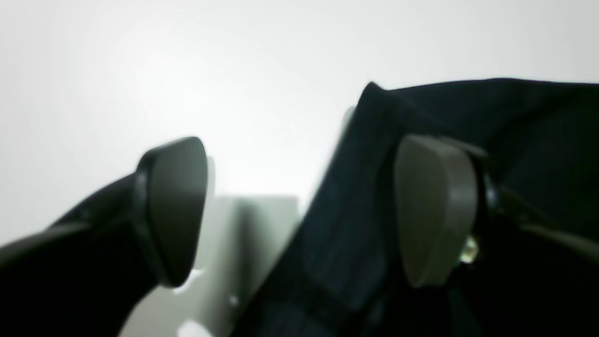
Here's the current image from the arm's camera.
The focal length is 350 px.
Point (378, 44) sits 149 mm from the camera.
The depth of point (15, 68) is 143 mm.
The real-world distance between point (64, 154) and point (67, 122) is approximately 13 mm.
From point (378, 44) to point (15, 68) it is 147 mm.
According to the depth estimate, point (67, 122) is 140 mm from the camera.
